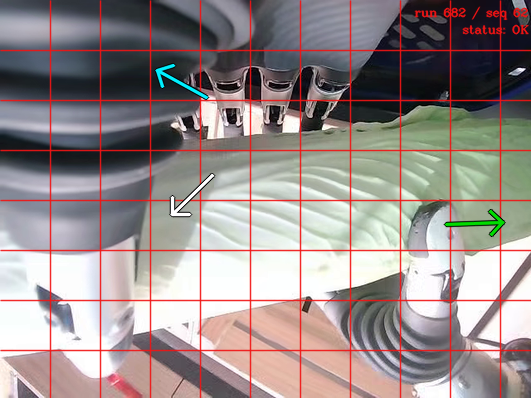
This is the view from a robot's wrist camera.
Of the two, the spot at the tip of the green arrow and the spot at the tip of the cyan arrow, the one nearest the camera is the spot at the tip of the cyan arrow.
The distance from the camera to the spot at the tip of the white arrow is 9 cm.
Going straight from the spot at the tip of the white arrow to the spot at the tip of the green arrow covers 15 cm.
